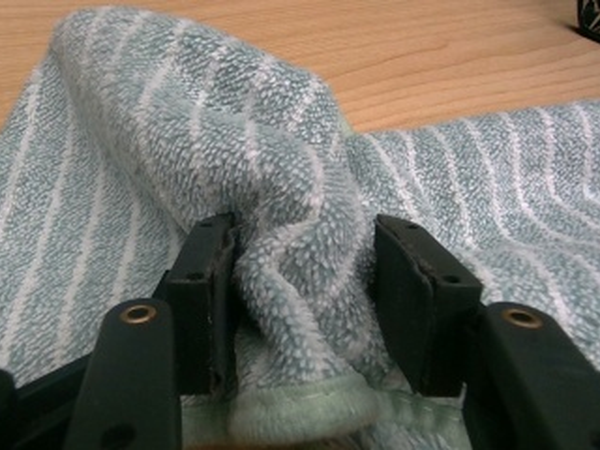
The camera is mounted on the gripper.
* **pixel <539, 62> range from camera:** 234 mm.
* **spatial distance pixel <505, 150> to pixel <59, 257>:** 143 mm.
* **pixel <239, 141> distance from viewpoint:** 91 mm.
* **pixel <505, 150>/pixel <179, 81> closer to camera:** Pixel <179, 81>.
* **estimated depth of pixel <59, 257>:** 100 mm.
